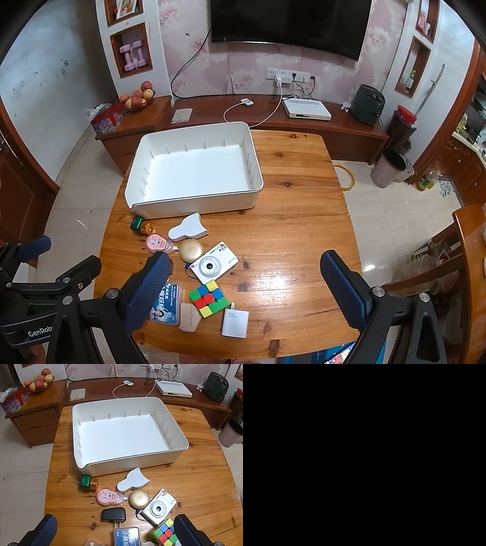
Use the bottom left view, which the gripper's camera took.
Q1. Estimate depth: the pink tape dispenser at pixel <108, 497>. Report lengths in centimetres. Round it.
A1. 40

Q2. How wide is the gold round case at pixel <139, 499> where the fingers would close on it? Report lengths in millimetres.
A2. 57

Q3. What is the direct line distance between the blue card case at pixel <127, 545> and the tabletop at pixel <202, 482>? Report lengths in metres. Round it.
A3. 0.34

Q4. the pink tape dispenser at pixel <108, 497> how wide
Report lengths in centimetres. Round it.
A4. 5

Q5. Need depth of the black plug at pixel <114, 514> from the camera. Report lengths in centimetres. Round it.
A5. 38

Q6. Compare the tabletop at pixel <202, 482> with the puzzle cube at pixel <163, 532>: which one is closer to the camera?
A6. puzzle cube

